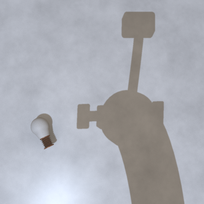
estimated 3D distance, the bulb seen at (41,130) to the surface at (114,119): 0.117 m.
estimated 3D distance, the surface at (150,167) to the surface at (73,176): 0.126 m.
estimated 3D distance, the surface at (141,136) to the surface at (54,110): 0.150 m.
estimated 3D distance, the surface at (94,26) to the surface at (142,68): 0.112 m.
